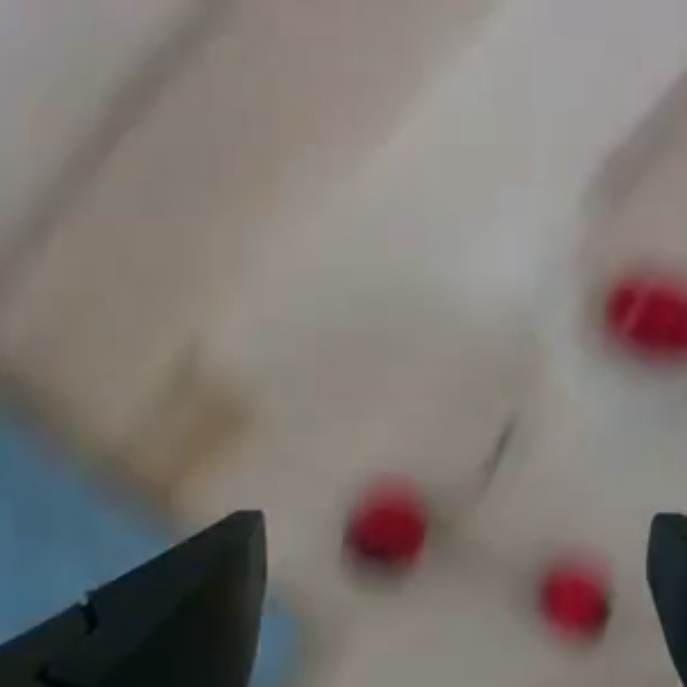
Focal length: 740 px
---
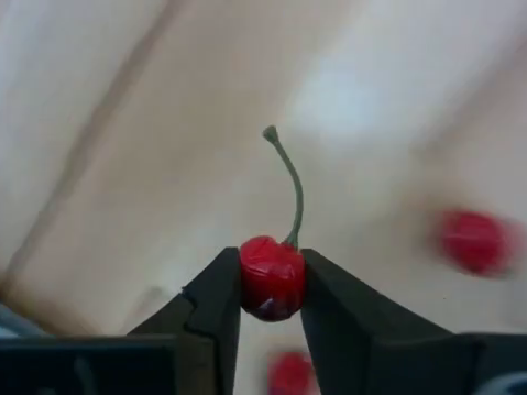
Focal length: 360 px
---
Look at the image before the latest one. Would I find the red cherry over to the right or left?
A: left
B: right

B

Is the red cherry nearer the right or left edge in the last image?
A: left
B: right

B

